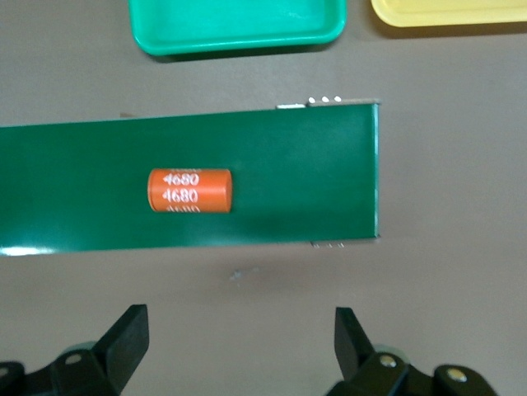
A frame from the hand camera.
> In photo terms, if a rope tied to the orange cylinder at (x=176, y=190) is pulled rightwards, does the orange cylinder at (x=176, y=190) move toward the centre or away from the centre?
toward the centre
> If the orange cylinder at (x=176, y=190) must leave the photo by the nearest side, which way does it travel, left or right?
left
